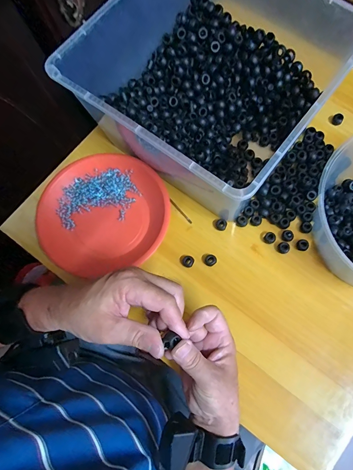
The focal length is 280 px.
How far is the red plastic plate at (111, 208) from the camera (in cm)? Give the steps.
Edge pixels: (35, 214), (170, 214)
Real span ~ 20.8 cm
Span in the image = 170 - 35 = 135 px
Depth = focal length * real span / span in the image = 280 * 20.8 / 135 = 43.1 cm
